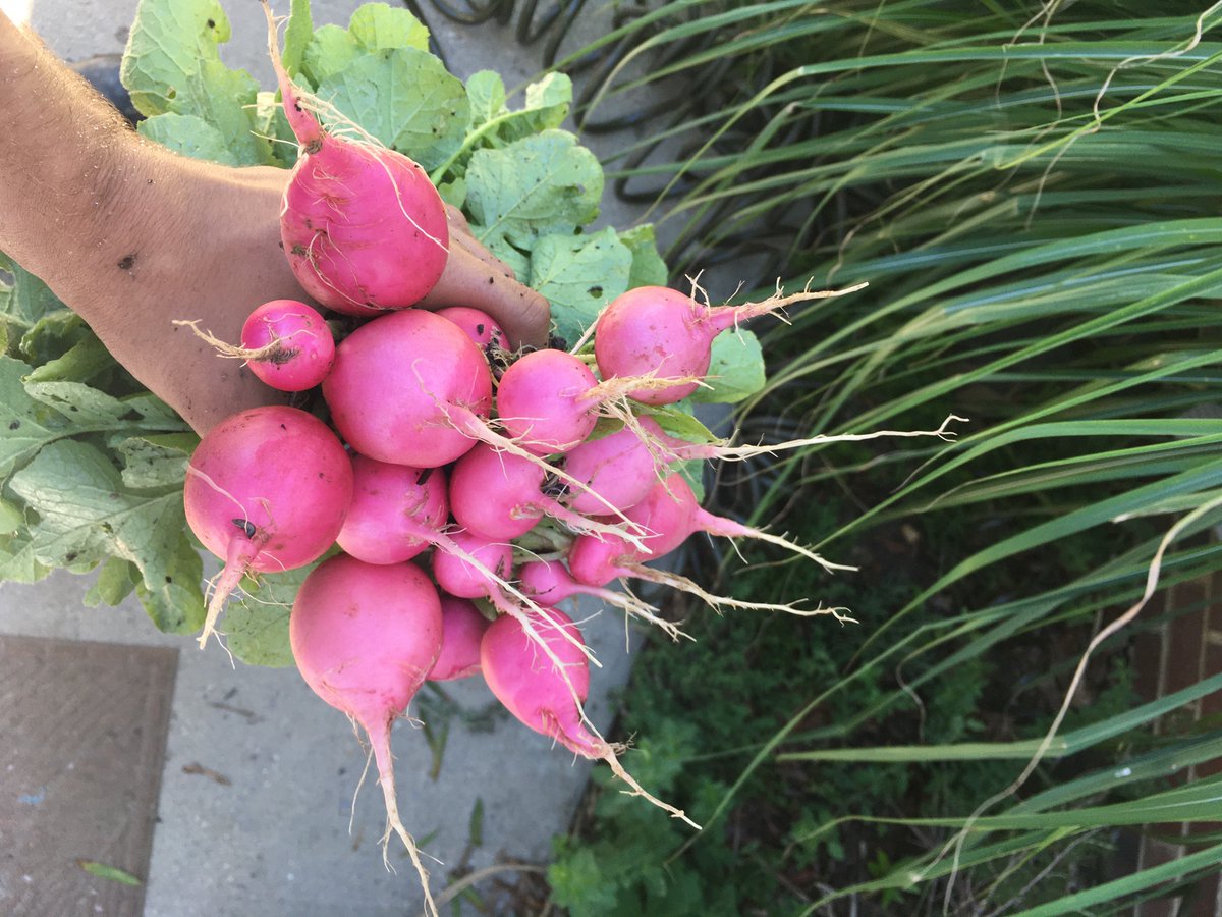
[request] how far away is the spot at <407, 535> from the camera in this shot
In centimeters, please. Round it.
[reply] Approximately 27 centimeters
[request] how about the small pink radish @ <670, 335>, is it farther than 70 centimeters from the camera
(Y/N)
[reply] N
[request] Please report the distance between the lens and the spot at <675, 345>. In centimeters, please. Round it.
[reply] Approximately 27 centimeters
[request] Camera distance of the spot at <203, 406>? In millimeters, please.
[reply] Approximately 271 millimeters
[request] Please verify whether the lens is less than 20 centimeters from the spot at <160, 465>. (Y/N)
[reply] N
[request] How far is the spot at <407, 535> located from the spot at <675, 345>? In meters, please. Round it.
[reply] Approximately 0.09 meters
